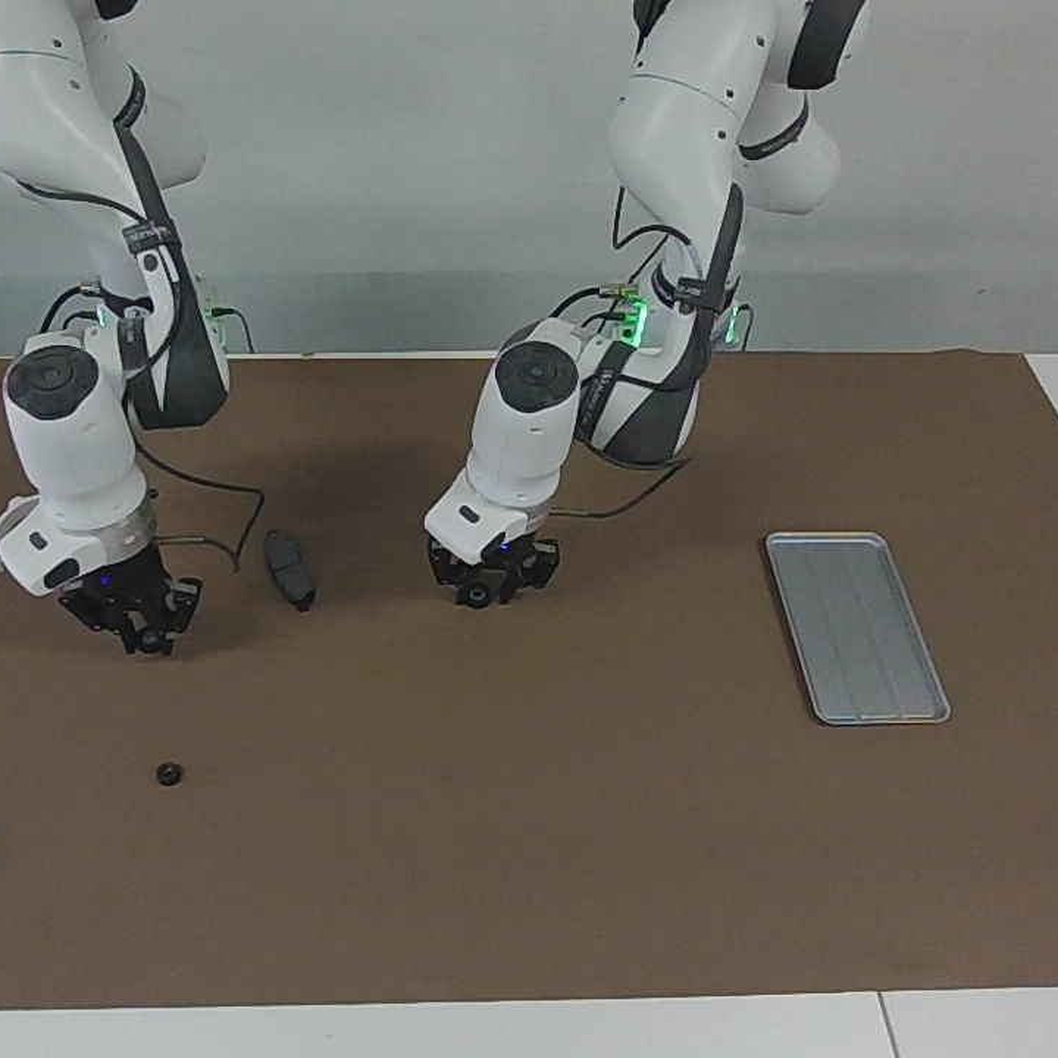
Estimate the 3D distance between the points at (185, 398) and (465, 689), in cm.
41.5
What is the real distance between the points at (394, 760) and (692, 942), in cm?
32.0
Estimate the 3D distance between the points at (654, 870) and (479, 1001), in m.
0.20
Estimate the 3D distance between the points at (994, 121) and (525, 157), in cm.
87.5
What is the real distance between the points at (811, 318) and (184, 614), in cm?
170.5
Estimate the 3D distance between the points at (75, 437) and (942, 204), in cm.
183.3
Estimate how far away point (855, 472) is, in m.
1.14
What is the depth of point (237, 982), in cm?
78.7
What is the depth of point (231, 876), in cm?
83.9
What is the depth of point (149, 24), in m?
1.48
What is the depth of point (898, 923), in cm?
82.5
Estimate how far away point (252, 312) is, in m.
1.98
